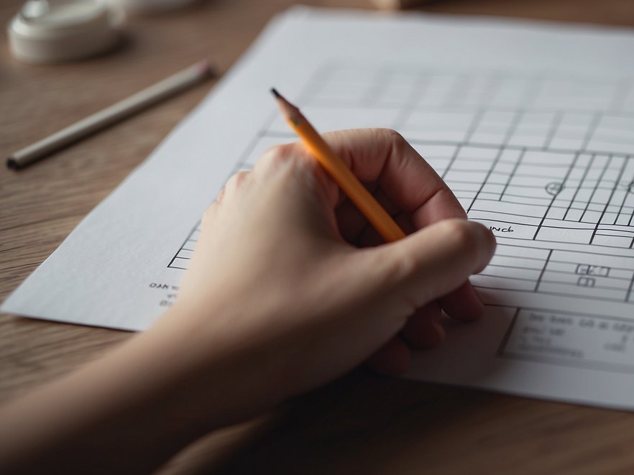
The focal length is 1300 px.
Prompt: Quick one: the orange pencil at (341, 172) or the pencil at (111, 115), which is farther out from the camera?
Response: the pencil

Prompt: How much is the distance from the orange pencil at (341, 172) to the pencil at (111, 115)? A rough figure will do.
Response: 23 cm

